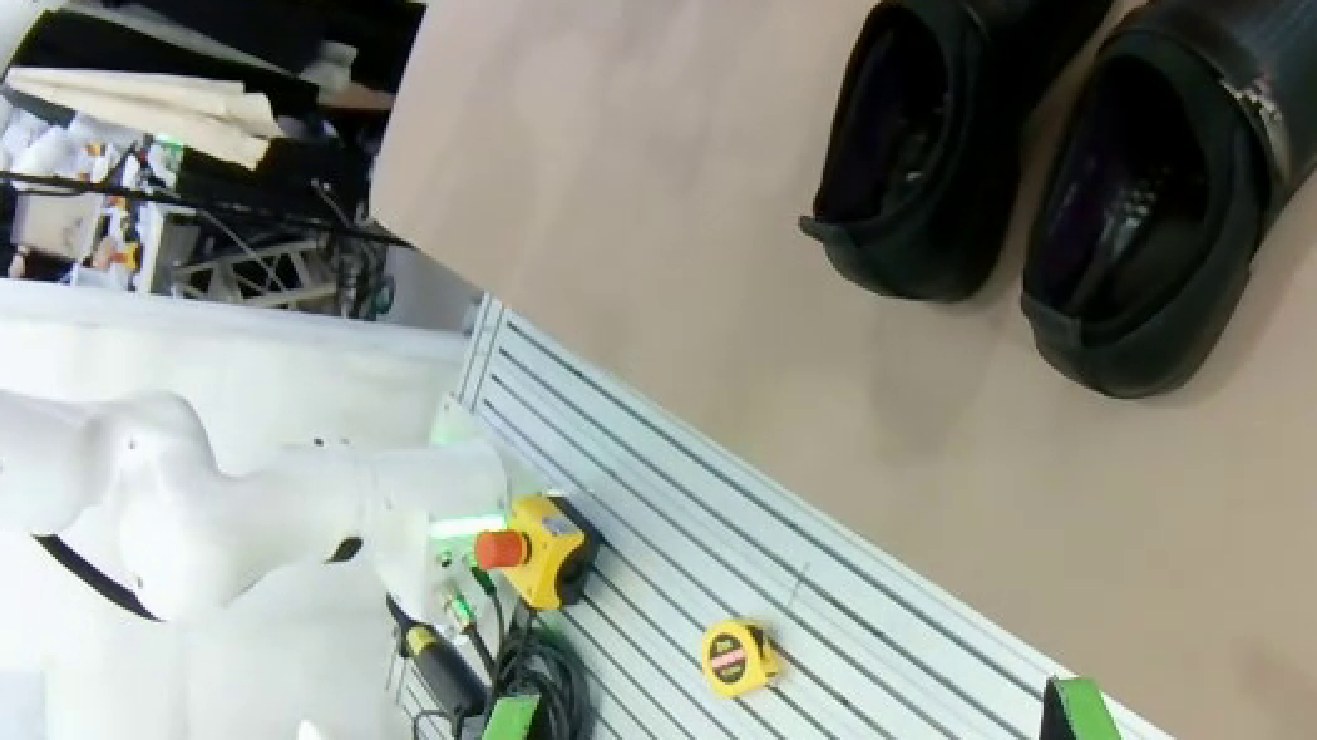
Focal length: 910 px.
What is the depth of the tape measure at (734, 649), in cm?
70.4
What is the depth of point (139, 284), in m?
2.322
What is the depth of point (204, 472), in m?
0.650
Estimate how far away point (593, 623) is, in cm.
82.8
